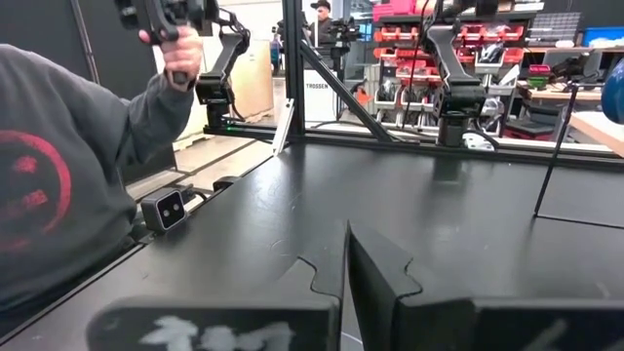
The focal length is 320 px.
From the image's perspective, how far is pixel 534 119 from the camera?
10.714 ft

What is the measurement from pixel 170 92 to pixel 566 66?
2.752 metres

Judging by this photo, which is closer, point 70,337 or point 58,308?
point 70,337

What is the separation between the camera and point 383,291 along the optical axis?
0.214 ft

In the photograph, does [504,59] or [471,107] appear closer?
[471,107]

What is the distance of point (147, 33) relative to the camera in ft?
1.465

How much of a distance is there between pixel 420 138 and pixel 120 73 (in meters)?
2.342

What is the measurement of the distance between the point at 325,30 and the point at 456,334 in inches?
151.41

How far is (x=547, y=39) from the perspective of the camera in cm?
325.8

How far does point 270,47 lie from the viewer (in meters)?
4.686

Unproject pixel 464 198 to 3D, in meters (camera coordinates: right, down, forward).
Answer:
(0.238, 0.034, 0.497)

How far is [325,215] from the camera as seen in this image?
456 millimetres

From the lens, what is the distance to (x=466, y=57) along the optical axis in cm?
207.2

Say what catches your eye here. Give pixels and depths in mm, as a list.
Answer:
- grey sleeve [148,123]: 561 mm

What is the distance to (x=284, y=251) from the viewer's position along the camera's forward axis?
0.381 meters

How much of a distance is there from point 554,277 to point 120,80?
2.679 meters

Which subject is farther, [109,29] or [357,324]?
[109,29]

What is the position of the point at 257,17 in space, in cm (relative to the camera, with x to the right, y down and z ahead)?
(-76.7, -219.6, 430.2)
